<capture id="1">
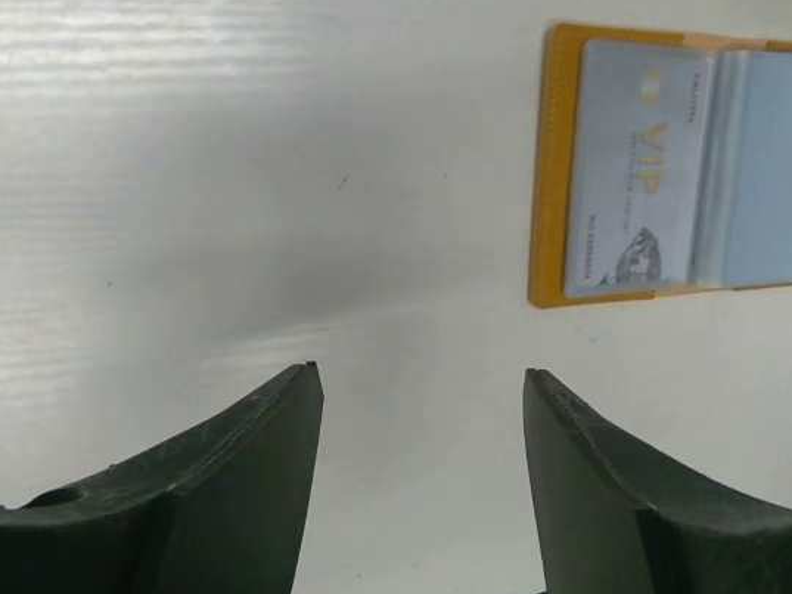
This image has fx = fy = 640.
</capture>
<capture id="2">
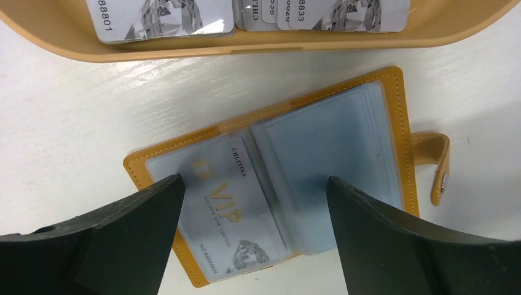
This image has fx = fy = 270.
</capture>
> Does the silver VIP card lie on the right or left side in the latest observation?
left
